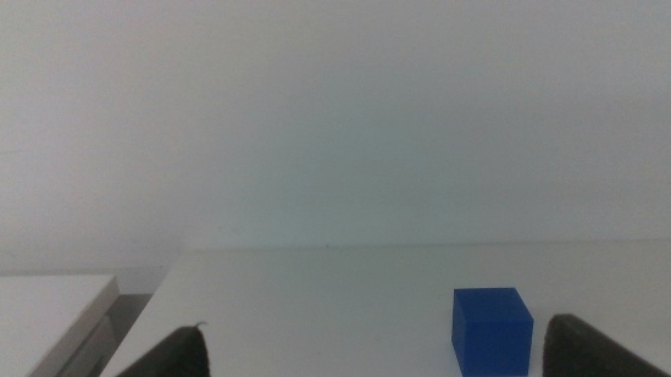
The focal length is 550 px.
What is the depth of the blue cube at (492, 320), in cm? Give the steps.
Actual size ≈ 6.9 cm
Endpoints: (492, 288), (492, 376)
Size in the image = 376 - 288 = 88 px
Depth = focal length · actual size / size in the image = 550 · 6.9 / 88 = 43.1 cm
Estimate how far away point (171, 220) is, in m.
0.65
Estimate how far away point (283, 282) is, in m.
0.58
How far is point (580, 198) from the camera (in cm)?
63.5
